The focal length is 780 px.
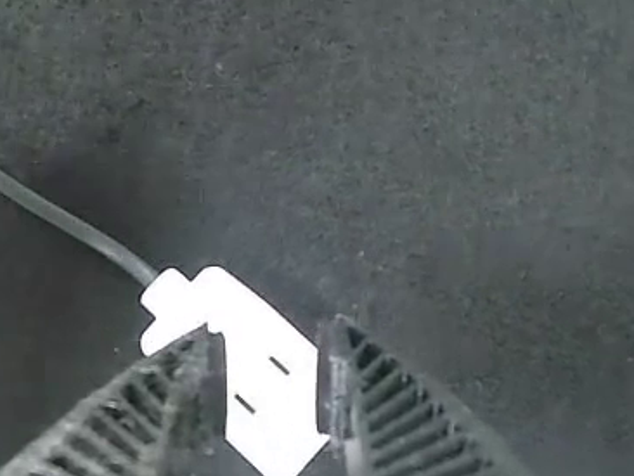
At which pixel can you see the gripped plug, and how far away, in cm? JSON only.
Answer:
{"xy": [253, 405], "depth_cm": 17.7}

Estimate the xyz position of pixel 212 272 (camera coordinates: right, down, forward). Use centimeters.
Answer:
(-2.6, 0.8, 19.0)

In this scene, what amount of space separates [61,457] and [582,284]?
0.489ft

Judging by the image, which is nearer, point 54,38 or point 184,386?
point 184,386

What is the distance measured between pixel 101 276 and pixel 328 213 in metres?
0.062

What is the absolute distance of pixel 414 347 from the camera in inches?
7.97

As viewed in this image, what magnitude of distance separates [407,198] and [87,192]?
0.279ft

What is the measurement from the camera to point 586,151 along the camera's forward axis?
8.36 inches

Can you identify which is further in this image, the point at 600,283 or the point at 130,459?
the point at 600,283

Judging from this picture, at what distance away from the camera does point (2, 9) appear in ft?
0.703

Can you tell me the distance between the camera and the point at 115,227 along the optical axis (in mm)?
205

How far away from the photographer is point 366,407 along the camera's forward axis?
112 mm

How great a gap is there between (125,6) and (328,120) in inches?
2.53

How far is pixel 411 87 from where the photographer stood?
0.214 m

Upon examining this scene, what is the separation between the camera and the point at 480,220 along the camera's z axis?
209 mm

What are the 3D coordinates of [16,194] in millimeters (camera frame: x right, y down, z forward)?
(-79, -11, 206)

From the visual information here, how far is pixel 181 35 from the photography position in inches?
8.45
